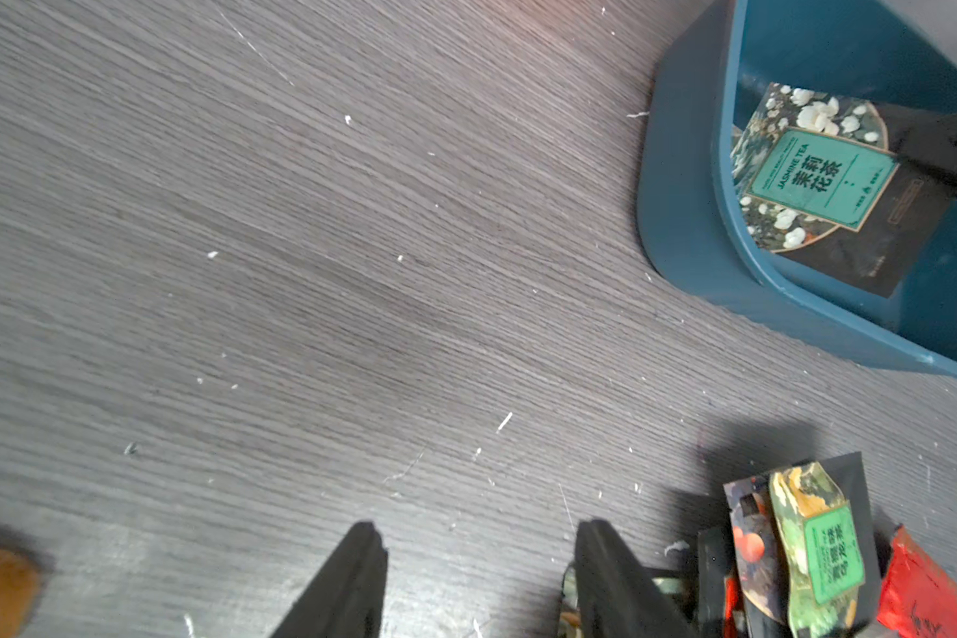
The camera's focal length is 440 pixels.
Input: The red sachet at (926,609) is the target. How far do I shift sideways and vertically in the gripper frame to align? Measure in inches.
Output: right by 11.0 in, then down by 7.4 in
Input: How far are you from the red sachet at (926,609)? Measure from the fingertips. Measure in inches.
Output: 13.8 in
